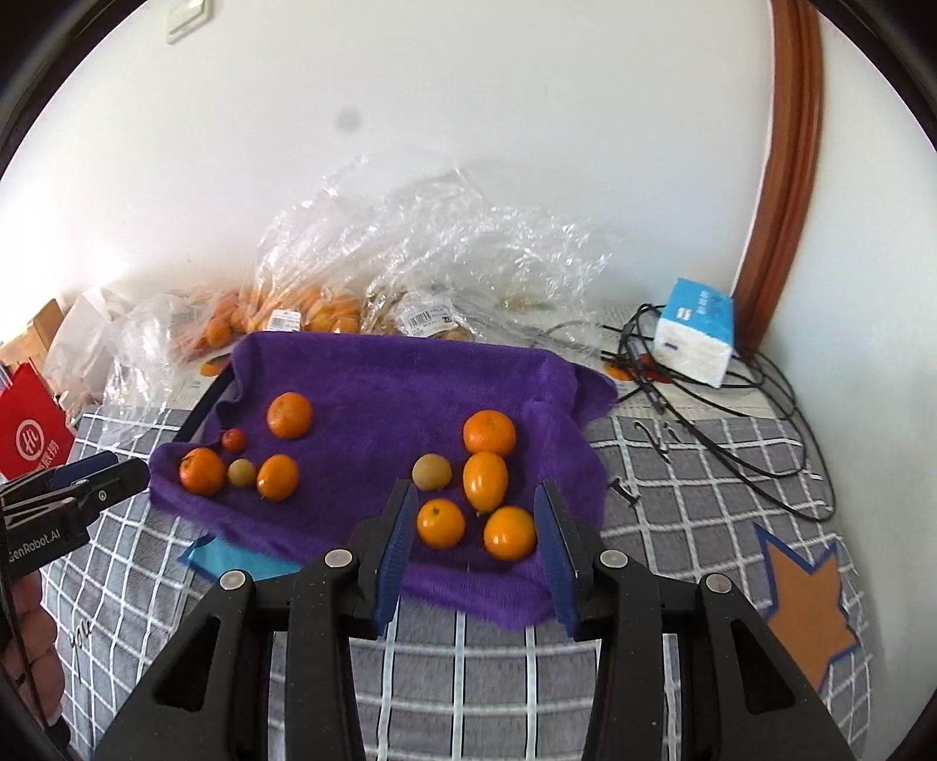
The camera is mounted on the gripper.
### is the brownish fruit at (432,472) thinner than 4 cm across
Reply YES or NO.
YES

### What distance separates the brownish fruit at (432,472) from the purple towel at (399,387)? Round it.
about 11 cm

### Work out which of the brownish fruit at (432,472) and the blue-white box at (697,331) is closer to the camera.
the brownish fruit

